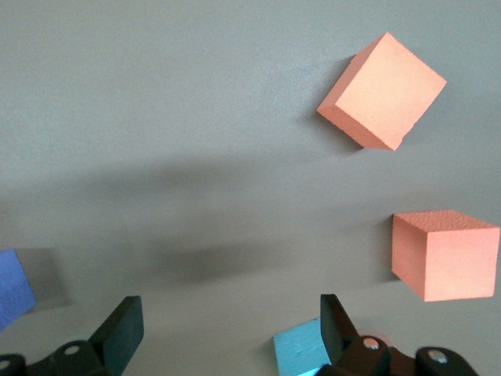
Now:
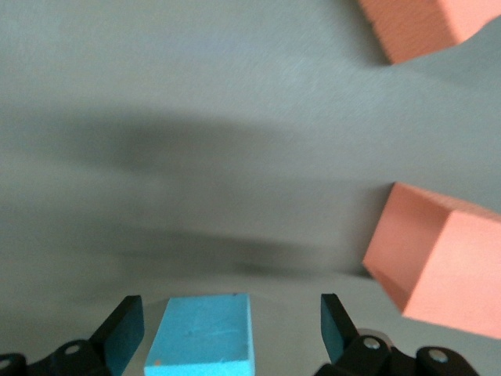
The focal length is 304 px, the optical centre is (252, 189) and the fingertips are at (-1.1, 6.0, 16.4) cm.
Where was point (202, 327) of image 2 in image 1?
[303, 347]
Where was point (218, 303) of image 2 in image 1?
[307, 328]
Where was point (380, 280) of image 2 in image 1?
[405, 281]
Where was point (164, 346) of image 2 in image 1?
[286, 366]
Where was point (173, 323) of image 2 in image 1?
[284, 350]
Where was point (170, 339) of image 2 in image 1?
[288, 361]
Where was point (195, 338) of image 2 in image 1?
[303, 356]
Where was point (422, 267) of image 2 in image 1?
[424, 269]
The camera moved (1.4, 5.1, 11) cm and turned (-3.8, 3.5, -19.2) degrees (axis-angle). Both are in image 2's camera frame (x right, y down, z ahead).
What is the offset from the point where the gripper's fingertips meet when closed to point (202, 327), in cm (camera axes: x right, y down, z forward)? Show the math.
Match in image 1: (303, 347)
Lens distortion: small
Without the rotation = (303, 347) rotated by (3.8, -3.5, 19.2) degrees = (234, 327)
Parallax in x = 234 - 202 = 32 px
Pixels from centre = 234 - 252 = -18 px
Depth = (focal length · move right - pixels from centre · move ahead) / parallax = (304 · 1.4 - (-18) · 11) / 32 = (425.6 - (-198)) / 32 = 623.6 / 32 = 19.5 cm
Right of the camera = (x - centre x) · depth / focal length = (202 - 252) · 19.5 / 304 = -3.2 cm
Down from the camera = (y - centre y) · depth / focal length = (327 - 189) · 19.5 / 304 = 8.9 cm
Offset = (right, down, depth) - fingertips = (-3.2, 8.9, 19.5) - (-1.1, 6.0, 16.4) = (-2.1, 2.9, 3.1) cm
Would the fingertips close on that exact spot? no
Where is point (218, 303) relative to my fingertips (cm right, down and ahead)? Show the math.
Match in image 1: (307, 328)
Lens distortion: small
Without the rotation = (307, 328) rotated by (3.8, -3.5, 19.2) degrees = (243, 311)
Parallax in x = 243 - 218 = 25 px
Pixels from centre = 243 - 252 = -9 px
Depth = (focal length · move right - pixels from centre · move ahead) / parallax = (304 · 1.4 - (-9) · 11) / 25 = (425.6 - (-99)) / 25 = 524.6 / 25 = 21.0 cm
Right of the camera = (x - centre x) · depth / focal length = (218 - 252) · 21.0 / 304 = -2.3 cm
Down from the camera = (y - centre y) · depth / focal length = (303 - 189) · 21.0 / 304 = 7.9 cm
Offset = (right, down, depth) - fingertips = (-2.3, 7.9, 21.0) - (-1.1, 6.0, 16.4) = (-1.2, 1.9, 4.6) cm
Would the fingertips close on that exact spot? no
